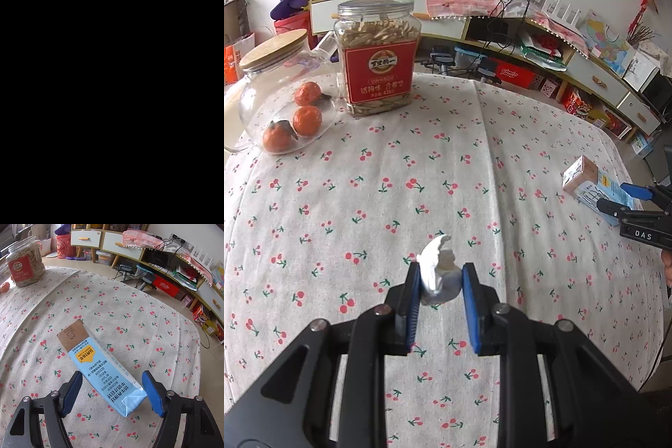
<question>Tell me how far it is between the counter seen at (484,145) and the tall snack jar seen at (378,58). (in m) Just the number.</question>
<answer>0.161</answer>
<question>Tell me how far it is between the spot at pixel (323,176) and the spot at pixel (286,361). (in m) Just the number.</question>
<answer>0.189</answer>
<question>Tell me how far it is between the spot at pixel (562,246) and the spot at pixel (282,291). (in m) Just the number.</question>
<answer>0.290</answer>
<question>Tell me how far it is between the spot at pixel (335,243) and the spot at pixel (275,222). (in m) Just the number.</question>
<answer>0.073</answer>
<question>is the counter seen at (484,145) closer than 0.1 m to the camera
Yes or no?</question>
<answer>No.</answer>
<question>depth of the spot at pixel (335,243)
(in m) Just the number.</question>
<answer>0.166</answer>
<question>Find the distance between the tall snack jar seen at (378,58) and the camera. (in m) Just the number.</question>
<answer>0.163</answer>
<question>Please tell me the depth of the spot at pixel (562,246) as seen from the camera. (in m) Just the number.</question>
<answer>0.221</answer>
